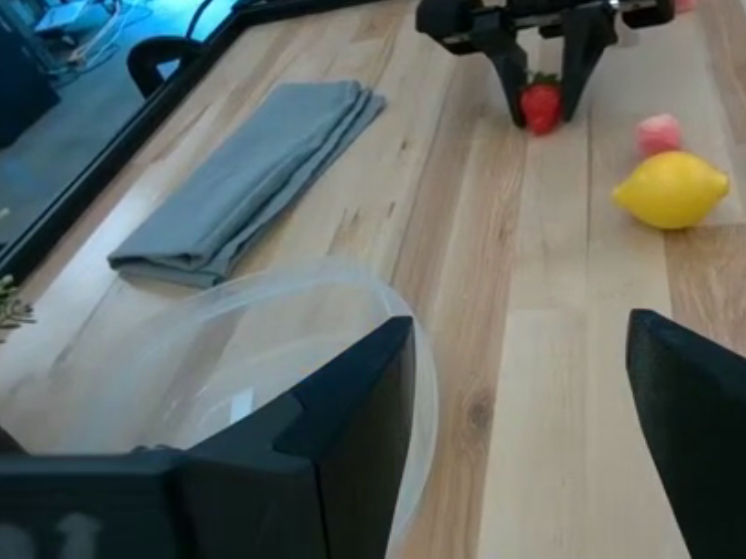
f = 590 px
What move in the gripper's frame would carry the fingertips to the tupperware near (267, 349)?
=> 5.1 inches left, 5.2 inches down, 8.5 inches forward
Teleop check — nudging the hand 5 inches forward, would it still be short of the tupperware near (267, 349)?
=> yes
